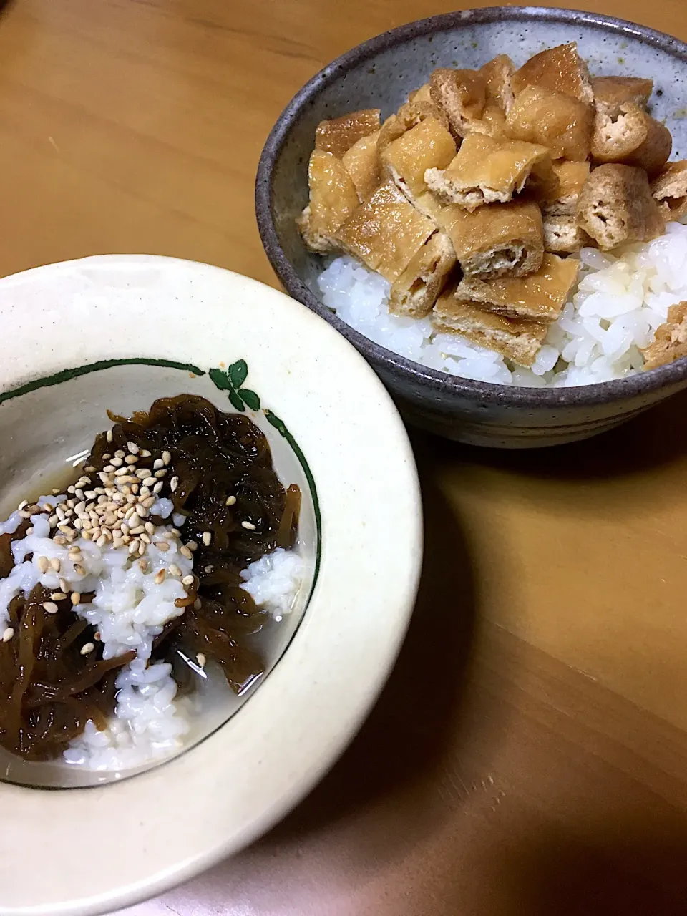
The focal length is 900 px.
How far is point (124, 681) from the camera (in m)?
0.223
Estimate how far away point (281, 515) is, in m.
0.233
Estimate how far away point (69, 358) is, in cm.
22.9
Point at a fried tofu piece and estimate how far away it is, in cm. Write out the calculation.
Location: (489, 172)
Endpoints: (427, 185), (550, 157)
Size in the image = sqrt((550 - 427)^2 + (185 - 157)^2) = 126 px
Actual size ≈ 3.2 cm
Depth = focal length * actual size / size in the image = 900 * 3.2 / 126 = 22.9 cm
